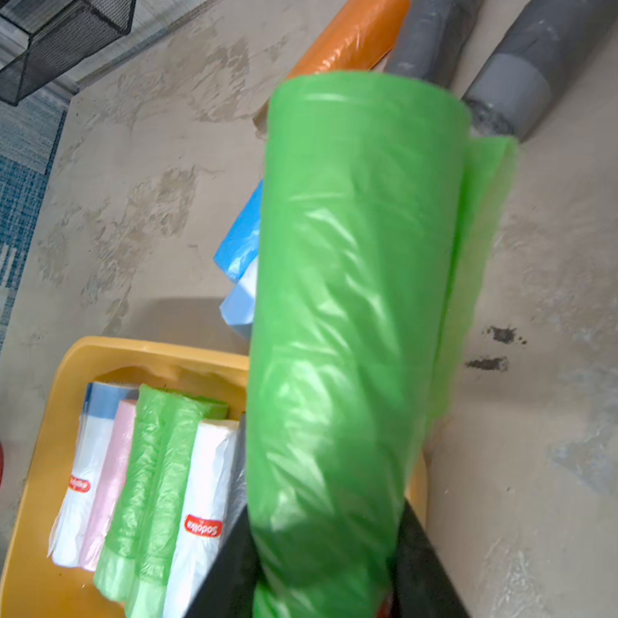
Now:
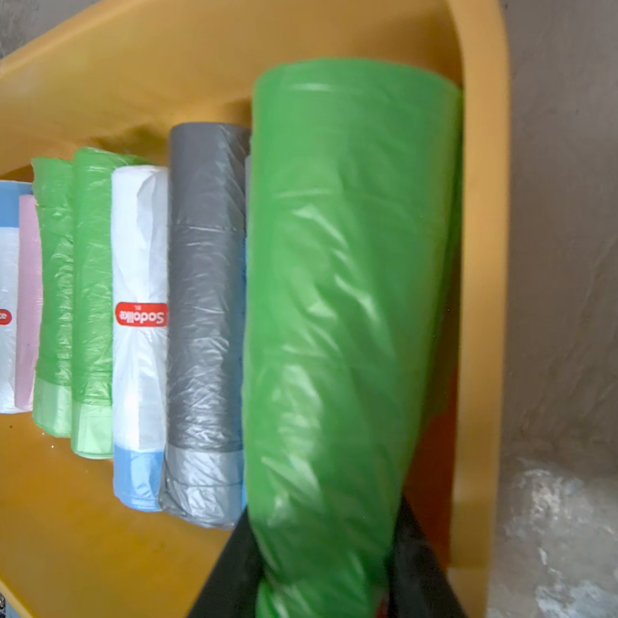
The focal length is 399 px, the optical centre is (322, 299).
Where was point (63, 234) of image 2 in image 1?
[151, 443]
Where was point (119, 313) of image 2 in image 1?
[187, 522]
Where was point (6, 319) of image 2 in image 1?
[86, 488]
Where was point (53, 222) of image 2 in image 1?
[145, 433]
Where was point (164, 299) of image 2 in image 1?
[220, 518]
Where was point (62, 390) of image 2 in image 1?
[123, 561]
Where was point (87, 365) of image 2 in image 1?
[150, 550]
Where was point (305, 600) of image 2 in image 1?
moved
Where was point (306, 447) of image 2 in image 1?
moved
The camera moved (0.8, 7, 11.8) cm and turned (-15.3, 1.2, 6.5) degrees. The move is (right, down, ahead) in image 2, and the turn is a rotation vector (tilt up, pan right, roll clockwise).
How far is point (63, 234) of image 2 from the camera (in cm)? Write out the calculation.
Match in image 1: (151, 443)
Lens distortion: small, but non-square pixels can throw off triangulation
Depth ≈ 22.6 cm
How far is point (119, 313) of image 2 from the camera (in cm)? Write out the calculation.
Match in image 1: (187, 522)
Lens distortion: small, but non-square pixels can throw off triangulation
Depth ≈ 18.4 cm
